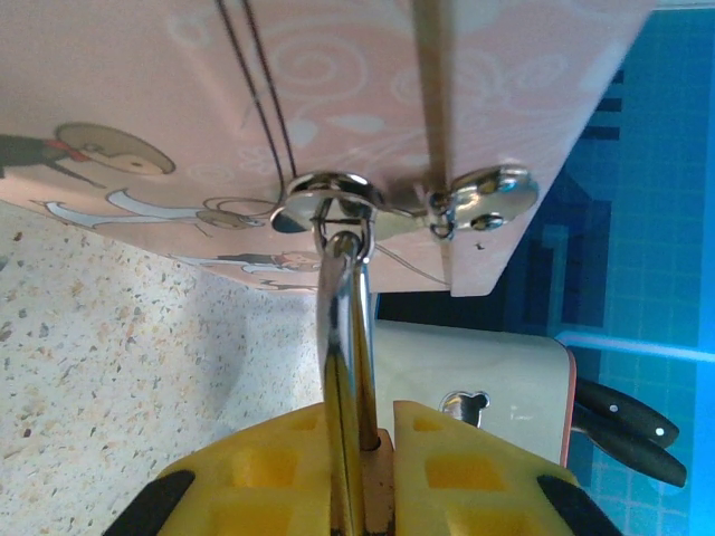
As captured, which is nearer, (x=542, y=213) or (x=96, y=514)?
(x=96, y=514)

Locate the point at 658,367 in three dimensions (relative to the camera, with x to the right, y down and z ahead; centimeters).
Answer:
(38.6, 12.9, 55.2)

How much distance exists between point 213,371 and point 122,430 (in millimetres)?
54

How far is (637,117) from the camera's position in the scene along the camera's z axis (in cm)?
60.1

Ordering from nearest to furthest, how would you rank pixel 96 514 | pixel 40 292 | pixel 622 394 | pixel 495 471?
pixel 495 471
pixel 40 292
pixel 96 514
pixel 622 394

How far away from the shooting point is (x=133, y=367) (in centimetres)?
14.3

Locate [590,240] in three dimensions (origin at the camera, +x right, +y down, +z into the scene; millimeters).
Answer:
(319, -37, 591)

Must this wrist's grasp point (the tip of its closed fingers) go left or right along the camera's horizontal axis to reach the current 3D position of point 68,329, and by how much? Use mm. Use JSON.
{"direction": "left", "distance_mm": 79}

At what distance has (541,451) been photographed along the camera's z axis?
0.35 meters

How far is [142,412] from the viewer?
14.9 cm

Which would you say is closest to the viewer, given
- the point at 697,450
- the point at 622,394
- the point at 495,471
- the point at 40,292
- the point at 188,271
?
the point at 495,471

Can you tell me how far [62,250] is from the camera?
11.2 cm

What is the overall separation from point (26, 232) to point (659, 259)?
0.67 meters

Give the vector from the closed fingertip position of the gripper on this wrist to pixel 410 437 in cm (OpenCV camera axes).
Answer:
(0.8, -0.6, -2.0)

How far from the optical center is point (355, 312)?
6.3cm

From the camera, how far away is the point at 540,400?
35.6 centimetres

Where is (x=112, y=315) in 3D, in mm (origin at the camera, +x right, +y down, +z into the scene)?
(-75, 15, 131)

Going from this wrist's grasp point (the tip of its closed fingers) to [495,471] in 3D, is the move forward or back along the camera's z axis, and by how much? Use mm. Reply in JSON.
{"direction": "back", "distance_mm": 28}

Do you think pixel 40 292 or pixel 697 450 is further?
pixel 697 450

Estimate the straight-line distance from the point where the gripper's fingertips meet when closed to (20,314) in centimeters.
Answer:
8.6

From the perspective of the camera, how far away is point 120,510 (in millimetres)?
143

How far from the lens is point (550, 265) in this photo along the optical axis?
59.8 cm

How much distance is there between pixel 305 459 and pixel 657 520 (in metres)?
0.66

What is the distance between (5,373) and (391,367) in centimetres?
31.8

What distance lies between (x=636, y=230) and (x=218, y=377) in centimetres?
59.1

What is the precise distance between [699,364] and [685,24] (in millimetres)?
469

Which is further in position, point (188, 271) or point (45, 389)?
point (188, 271)
